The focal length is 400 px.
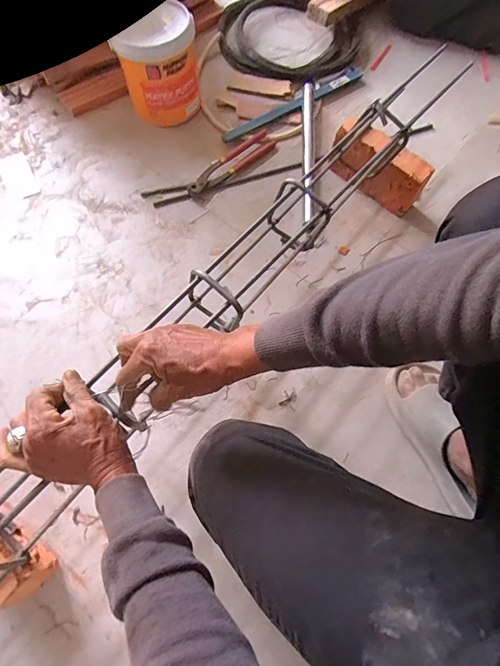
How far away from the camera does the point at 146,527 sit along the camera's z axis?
0.335 meters

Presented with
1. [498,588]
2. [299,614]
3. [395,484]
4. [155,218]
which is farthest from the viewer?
[155,218]

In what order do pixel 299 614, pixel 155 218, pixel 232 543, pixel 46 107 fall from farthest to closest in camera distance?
pixel 46 107 > pixel 155 218 > pixel 232 543 > pixel 299 614

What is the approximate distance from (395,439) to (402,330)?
0.418 m

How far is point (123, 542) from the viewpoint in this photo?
0.327 m

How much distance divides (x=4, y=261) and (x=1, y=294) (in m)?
0.065

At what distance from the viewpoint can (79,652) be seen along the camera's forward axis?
51.2 centimetres

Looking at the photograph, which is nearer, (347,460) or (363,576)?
(363,576)

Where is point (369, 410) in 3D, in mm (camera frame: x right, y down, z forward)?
(186, 121, 630)

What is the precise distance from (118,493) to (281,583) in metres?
0.171

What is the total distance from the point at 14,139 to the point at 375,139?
72.2 centimetres

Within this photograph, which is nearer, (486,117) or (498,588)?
(498,588)

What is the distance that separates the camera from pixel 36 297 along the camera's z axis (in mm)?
699

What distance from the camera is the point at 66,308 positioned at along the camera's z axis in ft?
2.270

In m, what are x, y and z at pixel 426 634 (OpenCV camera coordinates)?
(0.138, 0.236, 0.317)

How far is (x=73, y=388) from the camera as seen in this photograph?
0.408 metres

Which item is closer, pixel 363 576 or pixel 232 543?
pixel 363 576

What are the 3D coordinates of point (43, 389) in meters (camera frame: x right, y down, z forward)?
(-0.205, 0.056, 0.395)

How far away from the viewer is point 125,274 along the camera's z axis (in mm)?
724

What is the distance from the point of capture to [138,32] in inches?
28.48

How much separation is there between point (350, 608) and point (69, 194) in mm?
800

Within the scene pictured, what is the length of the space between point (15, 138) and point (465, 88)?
96.7cm

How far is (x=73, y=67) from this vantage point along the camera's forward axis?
2.896 ft
